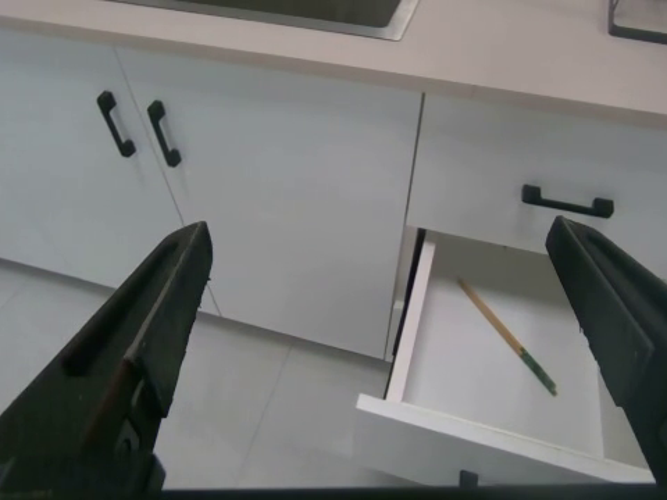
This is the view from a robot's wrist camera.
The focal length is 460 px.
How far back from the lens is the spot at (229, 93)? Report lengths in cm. 57.5 centimeters
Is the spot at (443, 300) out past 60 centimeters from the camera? Yes
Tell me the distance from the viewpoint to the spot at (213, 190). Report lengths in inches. 28.8 inches
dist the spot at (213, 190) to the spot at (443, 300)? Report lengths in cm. 43.0 centimeters
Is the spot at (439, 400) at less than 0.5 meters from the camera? No
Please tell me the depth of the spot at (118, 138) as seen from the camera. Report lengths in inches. 26.5 inches
